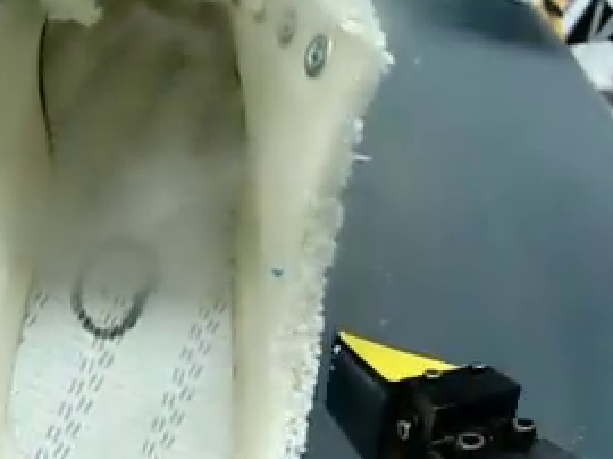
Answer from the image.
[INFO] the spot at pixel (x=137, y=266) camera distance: 139 mm.
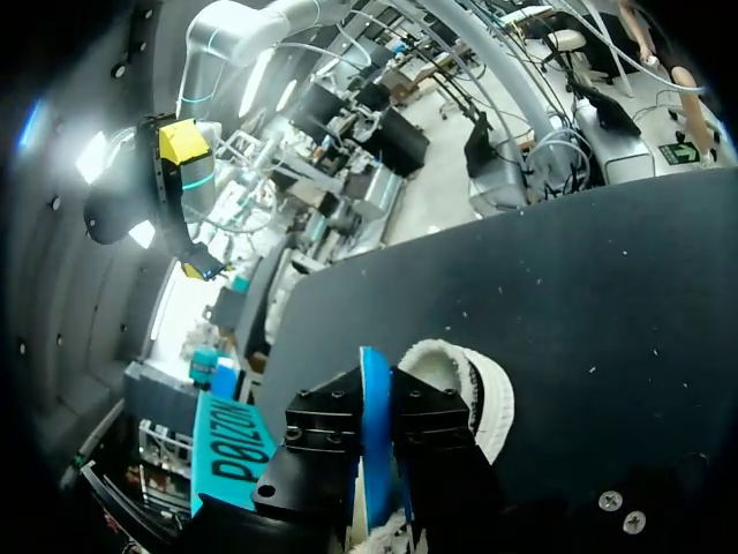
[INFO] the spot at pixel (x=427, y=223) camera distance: 1562 mm.
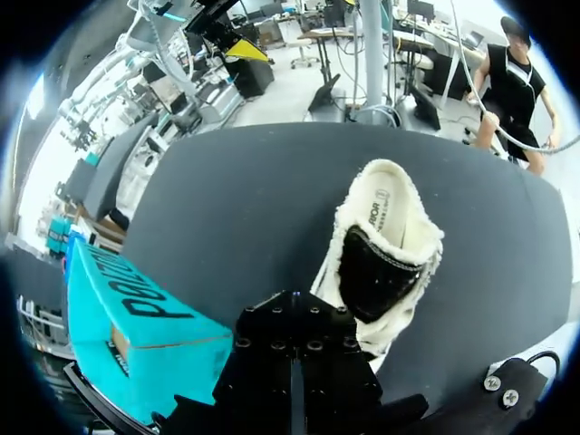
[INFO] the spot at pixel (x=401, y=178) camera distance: 191 mm.
